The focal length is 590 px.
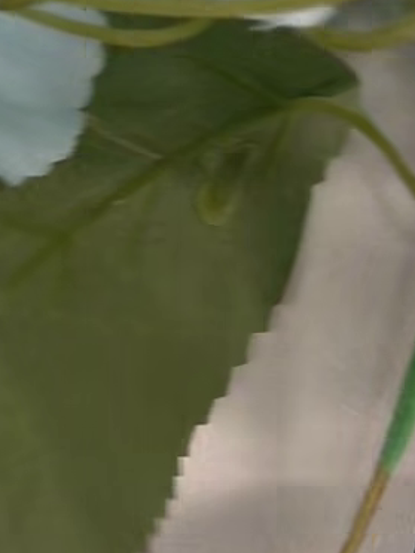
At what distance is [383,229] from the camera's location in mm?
109

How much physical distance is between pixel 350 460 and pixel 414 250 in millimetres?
47

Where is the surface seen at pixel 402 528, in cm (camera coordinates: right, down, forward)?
(4.2, 5.5, 13.4)

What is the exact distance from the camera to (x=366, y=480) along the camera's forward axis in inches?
5.07

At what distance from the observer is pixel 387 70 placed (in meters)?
0.099

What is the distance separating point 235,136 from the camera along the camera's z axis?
0.323 feet

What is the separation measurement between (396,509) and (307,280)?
0.058m

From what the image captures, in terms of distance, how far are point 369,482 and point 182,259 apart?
6.6 centimetres

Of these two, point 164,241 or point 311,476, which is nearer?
point 164,241

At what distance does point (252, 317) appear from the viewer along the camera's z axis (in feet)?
0.366

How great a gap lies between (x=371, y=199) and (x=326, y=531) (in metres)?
0.075

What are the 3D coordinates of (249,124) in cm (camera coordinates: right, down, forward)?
(0.7, -2.6, 9.8)

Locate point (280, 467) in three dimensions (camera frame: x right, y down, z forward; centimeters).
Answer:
(1.5, 4.0, 12.7)

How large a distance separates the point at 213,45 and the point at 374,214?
43 mm

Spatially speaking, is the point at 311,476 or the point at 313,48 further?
the point at 311,476

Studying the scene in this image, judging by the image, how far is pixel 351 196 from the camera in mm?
107

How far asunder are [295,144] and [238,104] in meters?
0.012

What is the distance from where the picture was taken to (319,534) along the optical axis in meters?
0.133

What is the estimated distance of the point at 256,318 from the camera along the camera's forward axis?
0.112 meters

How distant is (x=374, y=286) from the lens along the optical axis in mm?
113
